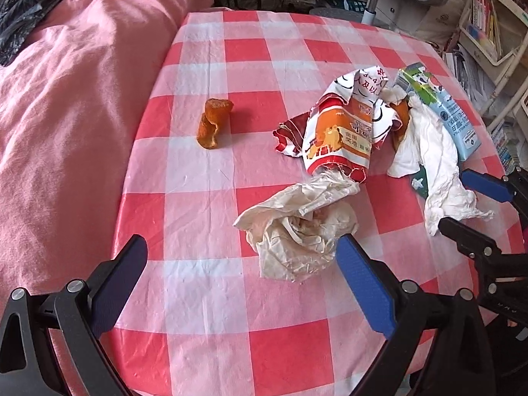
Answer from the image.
Q: Estimate how far from the lens the orange snack bag is.
A: 16.7 centimeters
Q: Any idea how wide the orange peel is?
A: 2.2 centimeters
Q: Looking at this photo, what's the depth of the crumpled beige wrapper?
A: 13.2 centimeters
Q: Estimate the distance from the camera to the red-and-white checked table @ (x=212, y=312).
A: 13.5 centimeters
